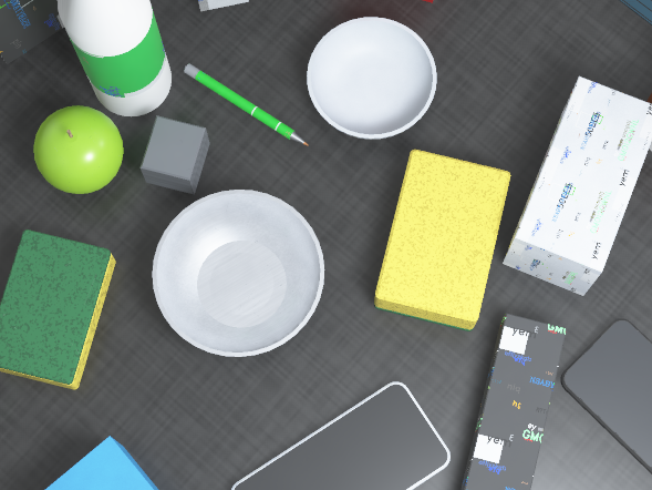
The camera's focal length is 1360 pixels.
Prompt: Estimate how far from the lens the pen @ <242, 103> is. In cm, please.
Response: 102.3cm

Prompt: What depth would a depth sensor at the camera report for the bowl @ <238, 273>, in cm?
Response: 99.2cm

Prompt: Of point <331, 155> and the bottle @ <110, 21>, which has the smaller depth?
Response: the bottle @ <110, 21>

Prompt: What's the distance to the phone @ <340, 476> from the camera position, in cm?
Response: 94.9cm

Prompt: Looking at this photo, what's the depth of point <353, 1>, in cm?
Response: 105.3cm

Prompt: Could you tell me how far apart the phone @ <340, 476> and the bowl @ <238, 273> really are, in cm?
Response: 16.5cm

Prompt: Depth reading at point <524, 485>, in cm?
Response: 92.0cm

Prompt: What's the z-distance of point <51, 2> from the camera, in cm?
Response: 100.4cm

